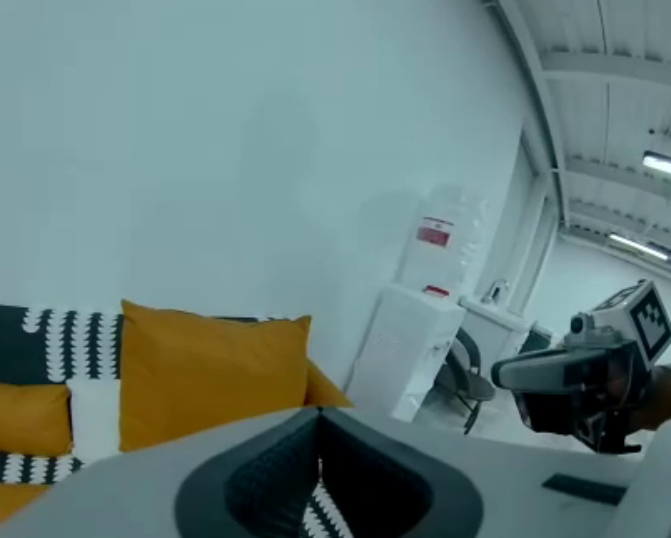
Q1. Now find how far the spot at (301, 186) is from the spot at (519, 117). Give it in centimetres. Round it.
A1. I get 216 cm.

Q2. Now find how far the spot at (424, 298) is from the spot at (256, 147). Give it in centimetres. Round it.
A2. I get 83 cm.

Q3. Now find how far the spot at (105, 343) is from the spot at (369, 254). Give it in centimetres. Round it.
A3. I get 96 cm.

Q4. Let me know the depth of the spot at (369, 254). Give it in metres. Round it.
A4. Approximately 1.06 m.

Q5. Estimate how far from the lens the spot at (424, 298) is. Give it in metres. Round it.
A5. Looks like 1.01 m.

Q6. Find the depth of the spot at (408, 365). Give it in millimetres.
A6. The camera is 992 mm from the spot at (408, 365).

